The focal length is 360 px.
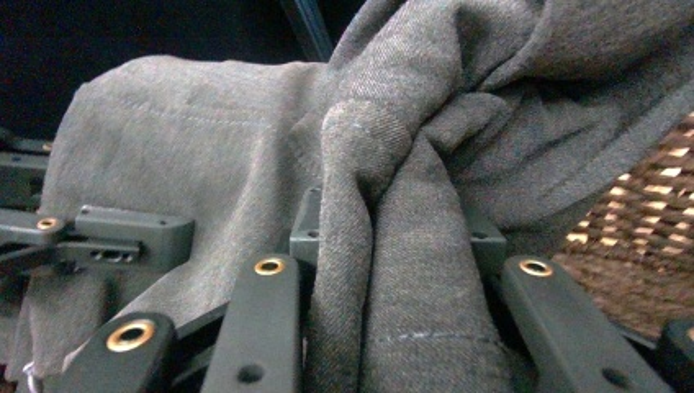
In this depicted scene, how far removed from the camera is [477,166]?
109 millimetres

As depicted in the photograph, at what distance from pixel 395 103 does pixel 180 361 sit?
0.229 ft

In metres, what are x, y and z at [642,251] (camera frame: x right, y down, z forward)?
(0.160, 0.030, 0.191)

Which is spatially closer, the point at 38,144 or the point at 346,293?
the point at 346,293

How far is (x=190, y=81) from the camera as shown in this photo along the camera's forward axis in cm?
15.0

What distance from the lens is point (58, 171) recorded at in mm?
138

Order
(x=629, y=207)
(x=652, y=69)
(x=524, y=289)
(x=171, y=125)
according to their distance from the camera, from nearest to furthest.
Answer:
(x=524, y=289) → (x=652, y=69) → (x=171, y=125) → (x=629, y=207)

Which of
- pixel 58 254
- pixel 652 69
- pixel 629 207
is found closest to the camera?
pixel 652 69

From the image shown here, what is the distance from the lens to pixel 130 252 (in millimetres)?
134

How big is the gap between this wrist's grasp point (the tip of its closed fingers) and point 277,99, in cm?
6.5

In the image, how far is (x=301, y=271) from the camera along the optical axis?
0.084 m

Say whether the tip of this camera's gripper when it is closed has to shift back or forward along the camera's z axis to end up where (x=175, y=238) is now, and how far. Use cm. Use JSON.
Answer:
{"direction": "forward", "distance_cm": 2.5}

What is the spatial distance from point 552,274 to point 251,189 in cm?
9.6

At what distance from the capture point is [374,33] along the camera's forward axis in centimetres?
12.0

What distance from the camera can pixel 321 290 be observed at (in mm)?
69

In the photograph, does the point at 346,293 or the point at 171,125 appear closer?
the point at 346,293

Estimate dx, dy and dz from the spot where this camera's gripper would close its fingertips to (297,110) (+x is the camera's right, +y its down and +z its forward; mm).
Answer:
(-28, -40, 27)

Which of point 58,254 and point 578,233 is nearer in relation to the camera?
point 58,254

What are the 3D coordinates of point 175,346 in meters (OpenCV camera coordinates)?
(-0.031, 0.027, 0.064)

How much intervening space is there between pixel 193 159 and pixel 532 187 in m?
0.122

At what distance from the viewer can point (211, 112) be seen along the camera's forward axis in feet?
0.446

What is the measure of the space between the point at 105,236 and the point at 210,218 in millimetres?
39

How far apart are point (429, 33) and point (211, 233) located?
0.330 ft

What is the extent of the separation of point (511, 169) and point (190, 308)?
113 mm

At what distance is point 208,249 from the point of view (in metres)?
0.130

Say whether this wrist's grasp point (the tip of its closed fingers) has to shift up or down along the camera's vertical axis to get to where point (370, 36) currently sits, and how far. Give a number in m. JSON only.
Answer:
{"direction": "up", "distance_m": 0.061}

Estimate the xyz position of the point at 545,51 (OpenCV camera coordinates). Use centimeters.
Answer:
(5.1, -3.7, 9.0)
